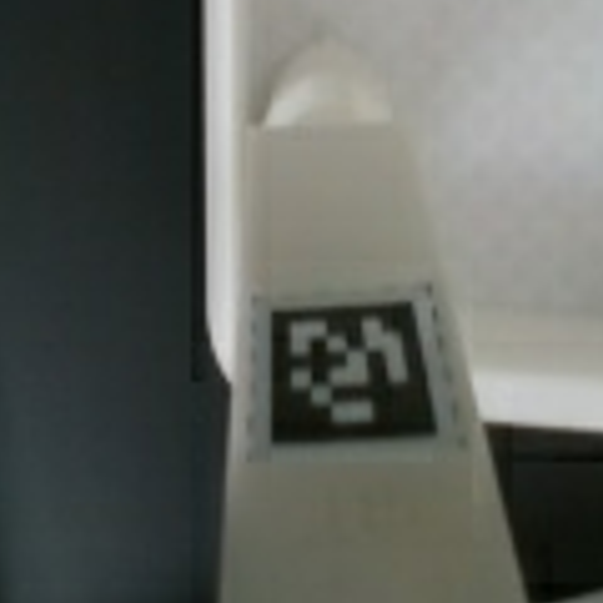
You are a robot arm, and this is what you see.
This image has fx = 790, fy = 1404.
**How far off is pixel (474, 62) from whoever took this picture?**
0.188 m.

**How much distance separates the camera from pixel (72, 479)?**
0.219 m.

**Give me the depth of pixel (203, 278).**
0.207 m.

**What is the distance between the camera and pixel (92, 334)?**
0.211 m.

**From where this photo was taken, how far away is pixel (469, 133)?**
0.191 m.

